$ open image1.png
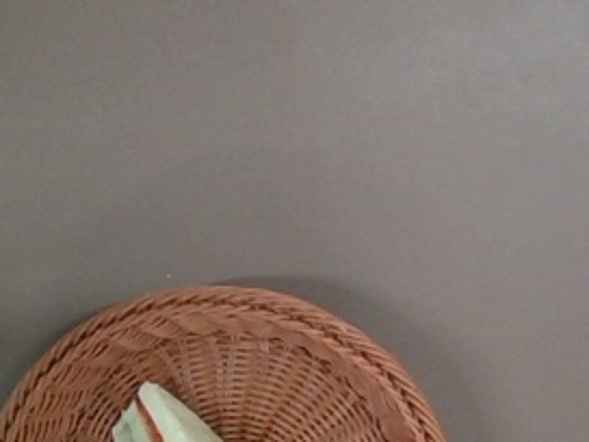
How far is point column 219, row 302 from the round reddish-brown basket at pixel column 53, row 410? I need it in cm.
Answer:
13.1
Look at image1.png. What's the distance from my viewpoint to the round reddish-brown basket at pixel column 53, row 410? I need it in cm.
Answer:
53.6
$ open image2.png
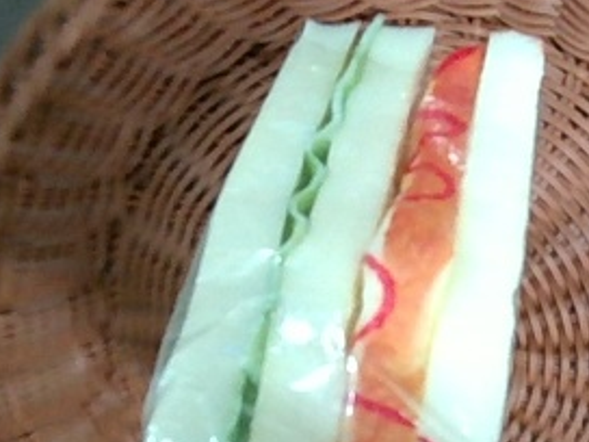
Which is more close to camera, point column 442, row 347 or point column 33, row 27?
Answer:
point column 442, row 347
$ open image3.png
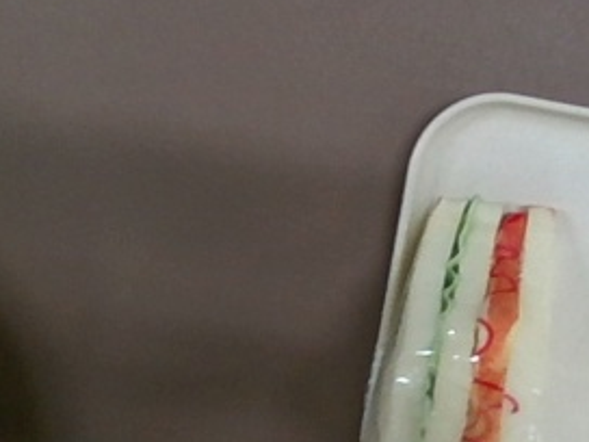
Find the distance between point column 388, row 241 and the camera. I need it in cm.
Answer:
34.4
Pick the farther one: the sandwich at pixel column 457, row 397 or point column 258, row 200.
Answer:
point column 258, row 200
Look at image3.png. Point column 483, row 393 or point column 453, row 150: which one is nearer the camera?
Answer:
point column 483, row 393
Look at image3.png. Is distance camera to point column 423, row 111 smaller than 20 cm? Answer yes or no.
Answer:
no
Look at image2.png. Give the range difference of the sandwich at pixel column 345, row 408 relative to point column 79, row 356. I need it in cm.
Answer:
-18.7
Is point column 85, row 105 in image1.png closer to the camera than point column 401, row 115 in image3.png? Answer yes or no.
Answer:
no
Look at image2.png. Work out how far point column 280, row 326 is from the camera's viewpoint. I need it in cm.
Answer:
13.1
